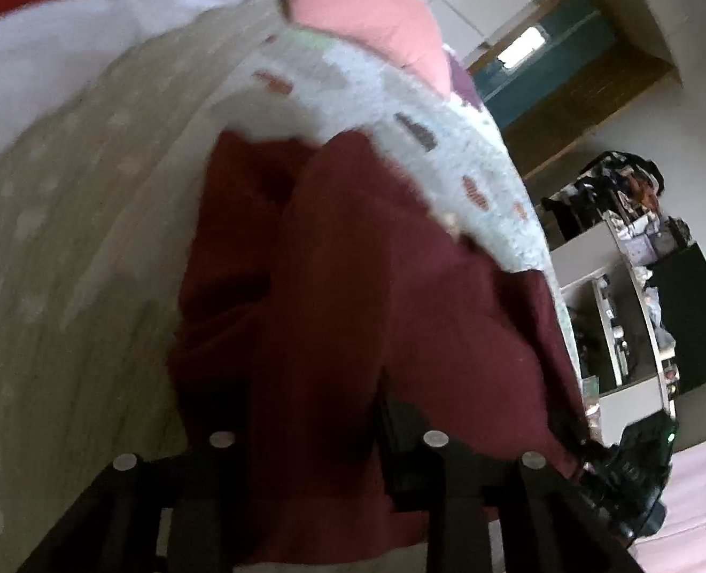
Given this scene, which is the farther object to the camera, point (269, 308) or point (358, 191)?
point (358, 191)

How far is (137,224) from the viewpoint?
0.136 m

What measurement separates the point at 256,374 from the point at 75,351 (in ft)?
0.267

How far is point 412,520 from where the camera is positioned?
0.145m

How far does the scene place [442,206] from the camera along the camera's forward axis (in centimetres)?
34.3

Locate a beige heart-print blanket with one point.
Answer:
(36, 278)

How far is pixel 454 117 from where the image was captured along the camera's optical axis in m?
0.591

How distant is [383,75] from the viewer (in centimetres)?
44.4

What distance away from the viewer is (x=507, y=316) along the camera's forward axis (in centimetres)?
26.8

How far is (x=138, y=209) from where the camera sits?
0.140 m

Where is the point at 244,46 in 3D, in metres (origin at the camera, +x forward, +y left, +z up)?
(0.270, 0.111, 0.260)

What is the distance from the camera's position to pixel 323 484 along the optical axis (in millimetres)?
87

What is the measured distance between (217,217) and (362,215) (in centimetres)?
7.8

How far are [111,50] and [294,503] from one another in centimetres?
31.7

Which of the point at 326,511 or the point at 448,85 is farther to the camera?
the point at 448,85

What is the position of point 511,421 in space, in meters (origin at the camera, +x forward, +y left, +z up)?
(0.199, -0.113, -0.094)

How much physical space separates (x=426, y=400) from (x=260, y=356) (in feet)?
0.328

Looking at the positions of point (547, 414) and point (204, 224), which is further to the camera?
point (547, 414)
